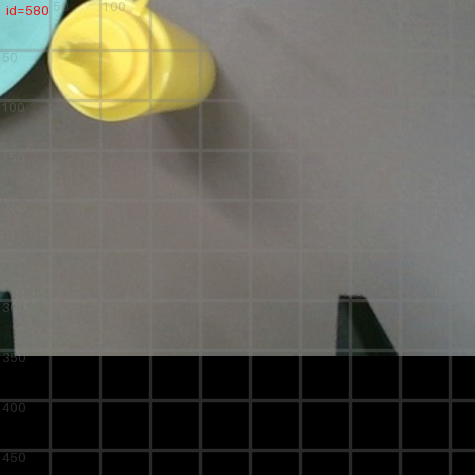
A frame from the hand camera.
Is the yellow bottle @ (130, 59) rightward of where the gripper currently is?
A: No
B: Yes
A
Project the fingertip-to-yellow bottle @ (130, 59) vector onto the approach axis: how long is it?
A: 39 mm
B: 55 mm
A
